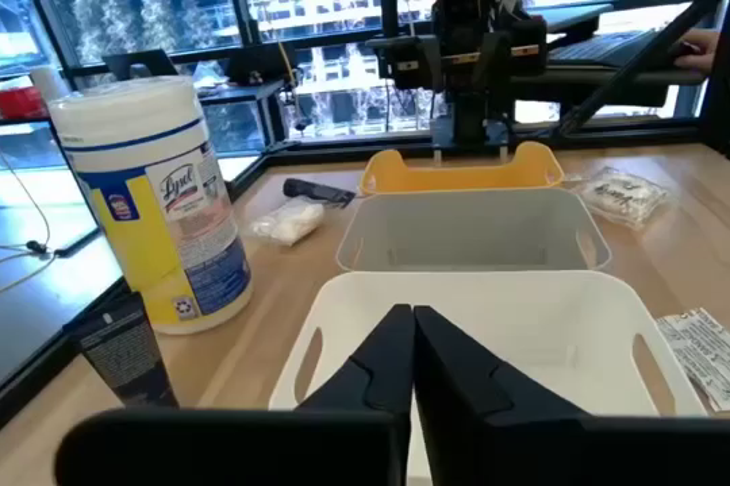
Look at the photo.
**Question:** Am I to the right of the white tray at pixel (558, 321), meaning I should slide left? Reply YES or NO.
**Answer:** NO.

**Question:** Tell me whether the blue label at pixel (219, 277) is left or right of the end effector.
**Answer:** Left.

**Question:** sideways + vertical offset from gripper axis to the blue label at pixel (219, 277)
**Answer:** Left: 14.6 cm, then down: 10.4 cm.

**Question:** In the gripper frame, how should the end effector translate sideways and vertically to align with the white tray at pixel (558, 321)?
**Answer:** Right: 11.5 cm, then down: 9.0 cm.

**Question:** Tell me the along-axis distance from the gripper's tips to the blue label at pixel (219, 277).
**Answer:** Approx. 26.4 cm.

